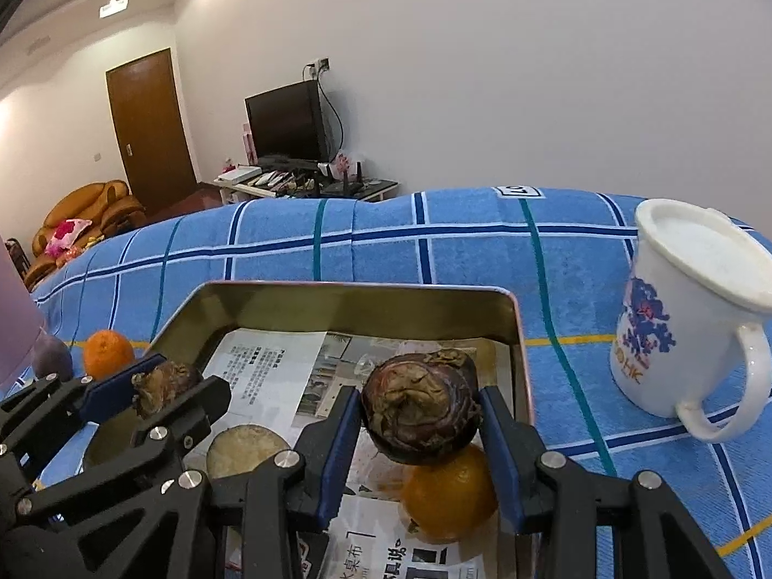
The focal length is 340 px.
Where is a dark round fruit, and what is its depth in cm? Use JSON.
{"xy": [420, 404], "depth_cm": 10.5}
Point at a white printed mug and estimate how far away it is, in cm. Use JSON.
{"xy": [702, 291], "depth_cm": 10.0}
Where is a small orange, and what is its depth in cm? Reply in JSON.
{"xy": [447, 497], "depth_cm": 10.4}
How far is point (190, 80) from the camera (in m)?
2.421
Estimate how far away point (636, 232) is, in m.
0.221
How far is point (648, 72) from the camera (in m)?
0.607
